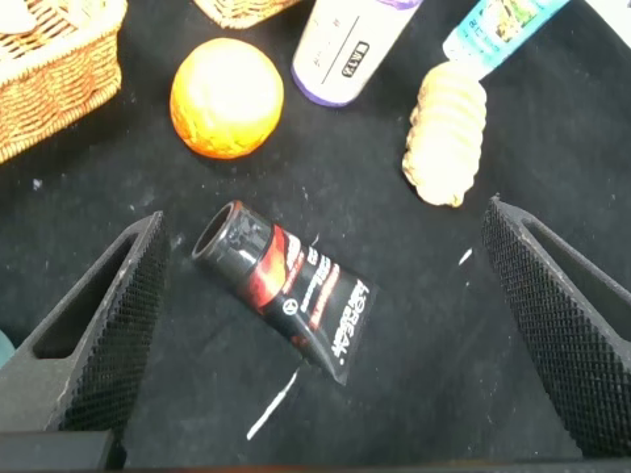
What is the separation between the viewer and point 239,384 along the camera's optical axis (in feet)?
0.838

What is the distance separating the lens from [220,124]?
25.6cm

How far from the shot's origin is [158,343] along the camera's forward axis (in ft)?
0.802

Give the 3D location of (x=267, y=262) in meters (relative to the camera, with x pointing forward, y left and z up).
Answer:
(0.246, 0.028, -0.015)

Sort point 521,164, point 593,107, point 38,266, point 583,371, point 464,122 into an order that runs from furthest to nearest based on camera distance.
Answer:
point 593,107 > point 521,164 > point 464,122 > point 38,266 > point 583,371

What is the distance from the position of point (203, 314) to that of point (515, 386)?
0.250 metres

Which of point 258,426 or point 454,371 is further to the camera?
point 454,371

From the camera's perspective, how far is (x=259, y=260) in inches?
9.56

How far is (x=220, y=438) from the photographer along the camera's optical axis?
0.240 meters

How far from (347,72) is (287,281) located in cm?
17.2

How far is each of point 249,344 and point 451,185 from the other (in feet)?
0.674

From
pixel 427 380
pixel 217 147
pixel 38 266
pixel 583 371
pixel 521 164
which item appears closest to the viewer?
pixel 583 371

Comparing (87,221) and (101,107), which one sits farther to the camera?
(101,107)

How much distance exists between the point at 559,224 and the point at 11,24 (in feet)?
1.578

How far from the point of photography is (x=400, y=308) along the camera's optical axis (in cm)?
32.2

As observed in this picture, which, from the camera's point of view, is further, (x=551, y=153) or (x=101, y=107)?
(x=551, y=153)

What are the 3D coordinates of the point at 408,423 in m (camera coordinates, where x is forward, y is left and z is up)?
(0.292, -0.063, -0.127)

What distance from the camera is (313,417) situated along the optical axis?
0.877ft

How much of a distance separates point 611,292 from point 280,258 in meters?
0.181

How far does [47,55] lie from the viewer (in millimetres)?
209

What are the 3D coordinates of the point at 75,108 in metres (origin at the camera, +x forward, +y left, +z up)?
(0.263, 0.155, 0.083)

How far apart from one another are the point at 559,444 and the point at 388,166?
258mm

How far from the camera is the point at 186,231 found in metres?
0.275
